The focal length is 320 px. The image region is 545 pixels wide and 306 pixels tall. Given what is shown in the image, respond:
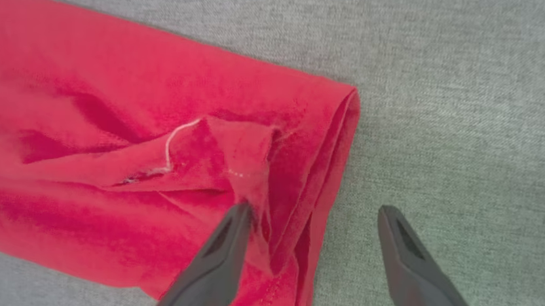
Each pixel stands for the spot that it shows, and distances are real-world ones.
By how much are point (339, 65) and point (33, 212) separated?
0.533 feet

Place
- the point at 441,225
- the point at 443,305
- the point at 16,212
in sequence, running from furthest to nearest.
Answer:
1. the point at 16,212
2. the point at 441,225
3. the point at 443,305

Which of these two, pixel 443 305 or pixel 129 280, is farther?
pixel 129 280

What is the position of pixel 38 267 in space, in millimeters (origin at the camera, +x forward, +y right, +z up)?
(179, -122, -61)

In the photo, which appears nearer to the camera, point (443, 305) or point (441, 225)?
point (443, 305)

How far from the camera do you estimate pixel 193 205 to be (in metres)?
0.13

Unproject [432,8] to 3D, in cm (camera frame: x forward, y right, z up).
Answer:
(12.3, 6.3, 5.7)

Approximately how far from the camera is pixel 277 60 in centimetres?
13.9

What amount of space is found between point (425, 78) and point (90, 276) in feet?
0.57

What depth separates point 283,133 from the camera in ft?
0.39

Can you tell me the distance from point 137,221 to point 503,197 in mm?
153

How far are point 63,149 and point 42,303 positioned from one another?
0.09 metres

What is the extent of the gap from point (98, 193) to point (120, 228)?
0.02 m

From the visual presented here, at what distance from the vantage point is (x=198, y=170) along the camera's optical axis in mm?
129

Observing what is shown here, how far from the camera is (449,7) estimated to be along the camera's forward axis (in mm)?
121

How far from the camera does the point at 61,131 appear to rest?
0.15 m

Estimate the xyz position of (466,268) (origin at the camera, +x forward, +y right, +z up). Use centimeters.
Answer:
(11.8, 7.5, -4.5)

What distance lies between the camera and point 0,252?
177mm

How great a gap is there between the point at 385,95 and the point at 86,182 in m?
0.13

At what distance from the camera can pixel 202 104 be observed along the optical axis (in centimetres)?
13.7

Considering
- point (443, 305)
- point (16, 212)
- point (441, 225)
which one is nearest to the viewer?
point (443, 305)

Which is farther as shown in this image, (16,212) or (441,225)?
(16,212)

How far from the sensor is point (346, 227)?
13.1 centimetres
